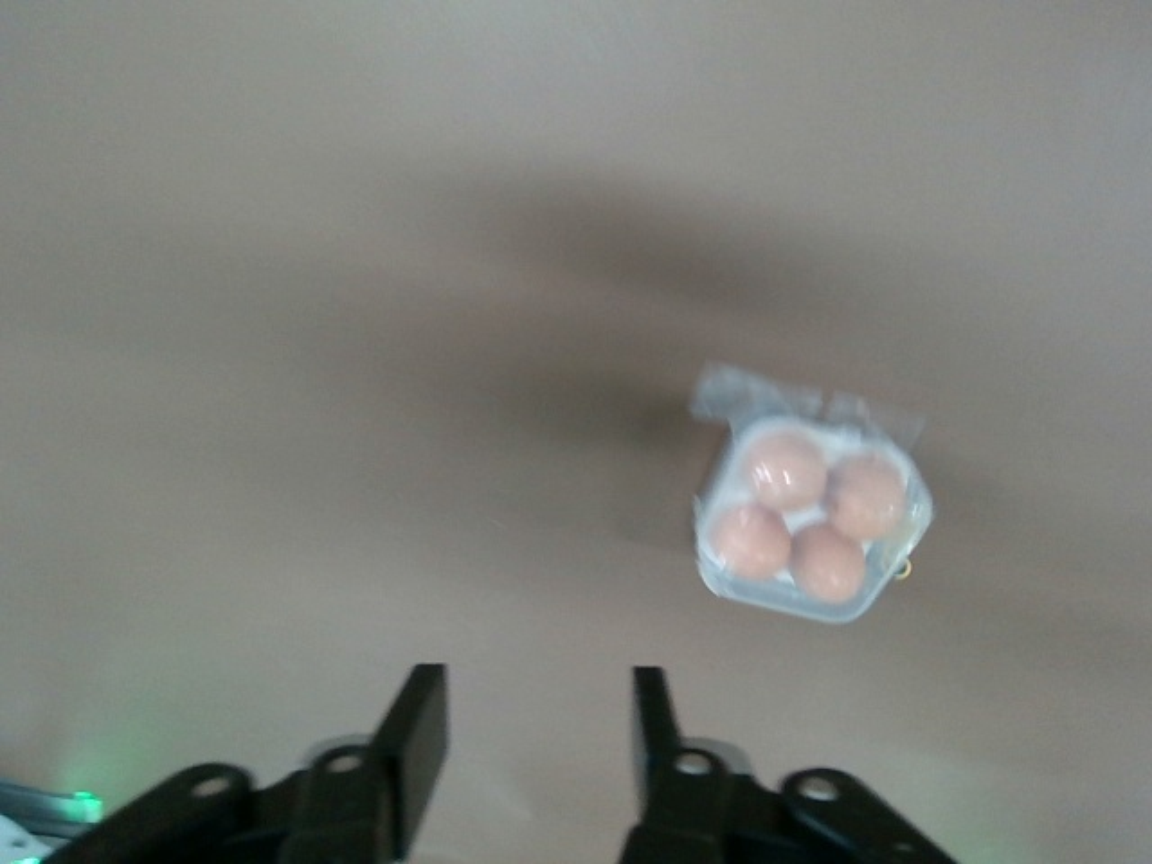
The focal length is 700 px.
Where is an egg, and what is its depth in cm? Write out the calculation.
Location: (749, 539)
Endpoints: (723, 513), (780, 570)
Span in the image = √((780 - 723)² + (570 - 513)²) = 81 px
Actual span ≈ 4.5 cm
Depth = focal length × actual span / span in the image = 700 × 4.5 / 81 = 38.9 cm
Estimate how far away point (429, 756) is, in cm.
14.7
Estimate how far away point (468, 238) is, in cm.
34.9
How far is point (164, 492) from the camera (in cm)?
41.7
